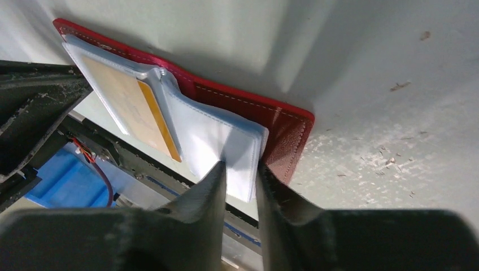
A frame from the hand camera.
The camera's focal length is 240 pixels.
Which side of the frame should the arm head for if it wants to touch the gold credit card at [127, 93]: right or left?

left

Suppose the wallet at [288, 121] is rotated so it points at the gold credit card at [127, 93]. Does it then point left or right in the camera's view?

left

